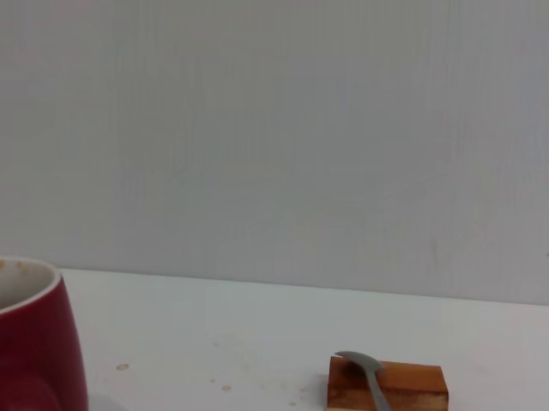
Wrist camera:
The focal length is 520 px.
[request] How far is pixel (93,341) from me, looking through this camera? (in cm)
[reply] Approximately 34.5 cm.
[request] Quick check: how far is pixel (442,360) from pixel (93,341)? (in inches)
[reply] My estimate is 8.9 in.
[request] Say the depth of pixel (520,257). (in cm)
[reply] Depth: 40.9 cm.
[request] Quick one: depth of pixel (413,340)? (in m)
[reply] Roughly 0.355 m from the viewpoint.
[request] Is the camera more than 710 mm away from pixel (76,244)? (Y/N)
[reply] N.
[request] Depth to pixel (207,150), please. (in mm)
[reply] Around 425 mm.
